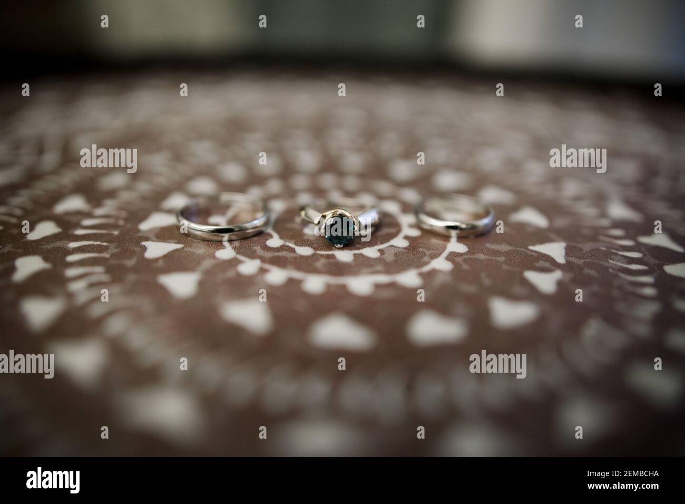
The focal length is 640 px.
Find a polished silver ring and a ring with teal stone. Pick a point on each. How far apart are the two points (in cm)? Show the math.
Polished silver ring: at (228, 214), depth: about 16.7 cm
Ring with teal stone: at (342, 221), depth: about 15.0 cm
Offset across the image: about 3.0 cm
Depth offset = 16.7 - 15.0 = 1.7 cm
Distance = sqrt(offset across the image^2 + depth offset^2) = sqrt(3.0^2 + 1.7^2) = 3.4 cm
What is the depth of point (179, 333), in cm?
12.5
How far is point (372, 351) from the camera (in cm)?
12.3
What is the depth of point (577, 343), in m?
0.126
